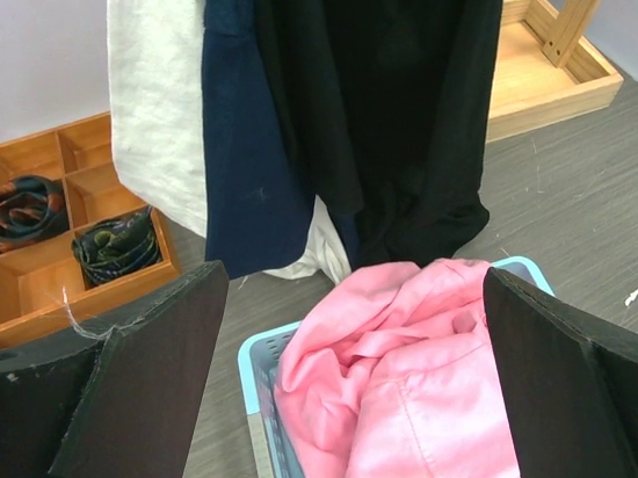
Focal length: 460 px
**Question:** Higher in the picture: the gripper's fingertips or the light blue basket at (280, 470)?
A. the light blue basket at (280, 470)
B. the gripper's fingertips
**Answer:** B.

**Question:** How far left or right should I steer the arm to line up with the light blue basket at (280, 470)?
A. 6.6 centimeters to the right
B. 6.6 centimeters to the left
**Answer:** B.

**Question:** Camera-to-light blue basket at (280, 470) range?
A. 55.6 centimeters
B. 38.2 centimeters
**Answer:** B.

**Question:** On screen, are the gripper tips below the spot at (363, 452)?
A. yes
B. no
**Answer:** B.

